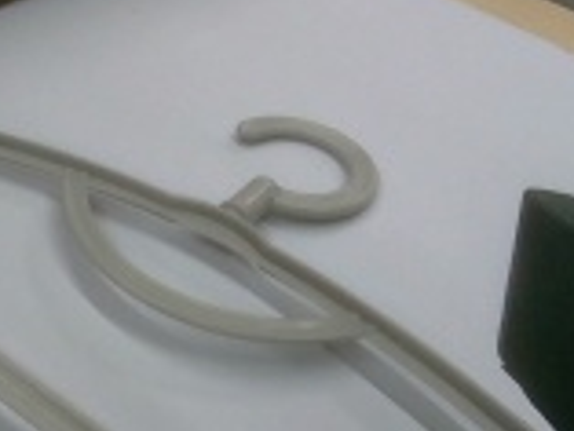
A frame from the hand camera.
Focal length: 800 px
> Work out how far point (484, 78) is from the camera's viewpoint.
It's roughly 40.3 centimeters from the lens.
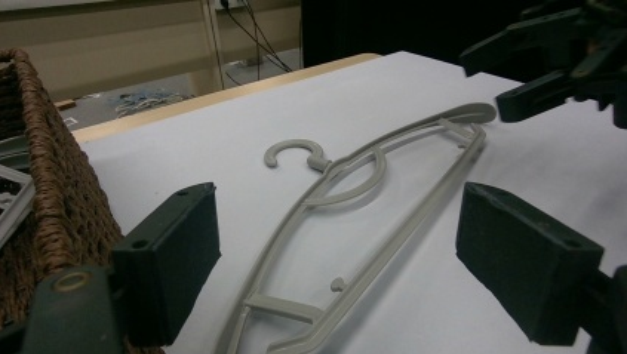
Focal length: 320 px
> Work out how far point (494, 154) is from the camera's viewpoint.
It's roughly 35.6 centimeters from the lens.
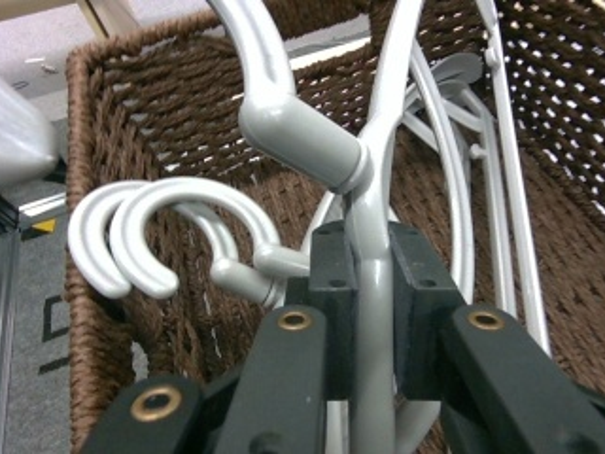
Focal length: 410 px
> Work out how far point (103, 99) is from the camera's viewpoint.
It's roughly 22.7 centimeters from the lens.
